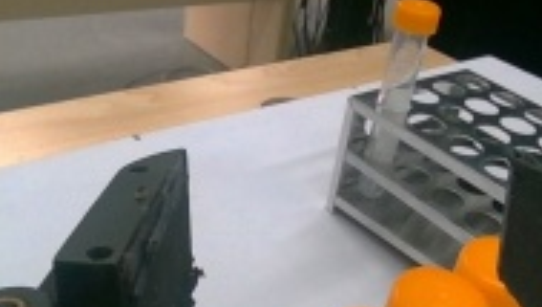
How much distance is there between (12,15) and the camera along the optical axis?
1.494 meters

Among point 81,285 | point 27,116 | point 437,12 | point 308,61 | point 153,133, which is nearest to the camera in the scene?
point 81,285

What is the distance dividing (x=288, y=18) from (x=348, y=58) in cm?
129.2

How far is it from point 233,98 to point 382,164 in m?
0.224

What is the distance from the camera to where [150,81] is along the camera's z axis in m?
2.118

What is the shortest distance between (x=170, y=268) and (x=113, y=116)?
0.394 meters

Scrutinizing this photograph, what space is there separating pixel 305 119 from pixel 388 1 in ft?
3.983

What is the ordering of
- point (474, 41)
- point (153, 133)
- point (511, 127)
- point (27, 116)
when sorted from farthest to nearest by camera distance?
point (474, 41) > point (27, 116) > point (153, 133) > point (511, 127)

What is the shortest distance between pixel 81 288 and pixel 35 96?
2.002 metres

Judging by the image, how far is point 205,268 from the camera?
30.7 centimetres

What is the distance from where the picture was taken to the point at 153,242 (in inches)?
3.29

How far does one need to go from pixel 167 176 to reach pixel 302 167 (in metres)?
0.309

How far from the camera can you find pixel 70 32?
2.409m

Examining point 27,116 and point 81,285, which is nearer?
point 81,285

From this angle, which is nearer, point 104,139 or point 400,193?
point 400,193

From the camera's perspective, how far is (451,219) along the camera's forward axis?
0.290 metres

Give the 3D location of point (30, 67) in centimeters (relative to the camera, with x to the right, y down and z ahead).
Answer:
(-80.1, -28.4, 210.5)

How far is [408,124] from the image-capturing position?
307mm

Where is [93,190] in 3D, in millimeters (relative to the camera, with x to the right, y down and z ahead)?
(-99, 21, 351)

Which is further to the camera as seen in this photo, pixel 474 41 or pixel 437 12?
pixel 474 41

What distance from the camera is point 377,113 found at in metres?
0.315

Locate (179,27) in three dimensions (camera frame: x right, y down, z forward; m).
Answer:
(-0.373, -0.512, 2.586)

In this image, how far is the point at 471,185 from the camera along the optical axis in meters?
0.293
